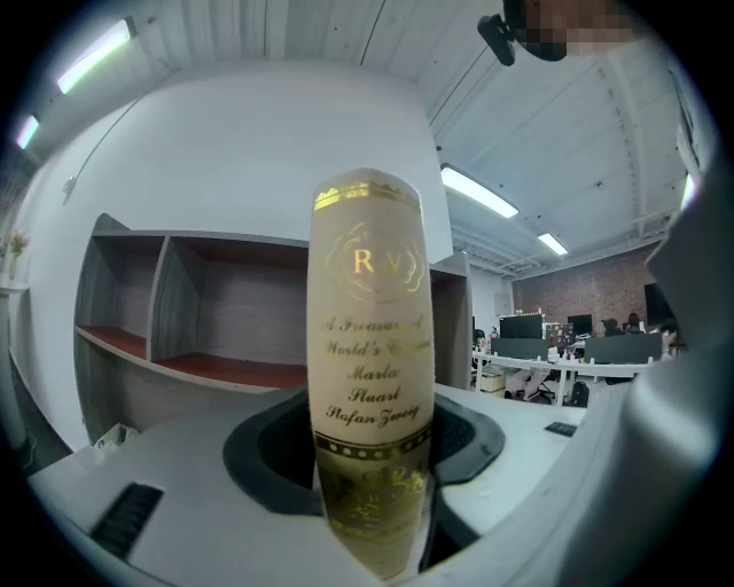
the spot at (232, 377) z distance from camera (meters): 0.207
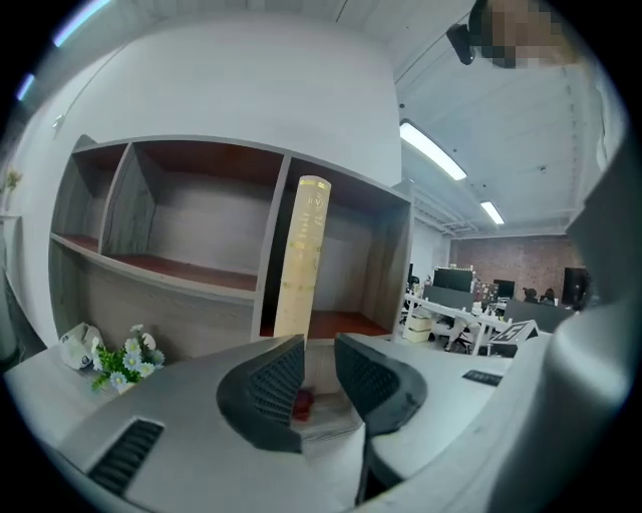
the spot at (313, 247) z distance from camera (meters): 0.182
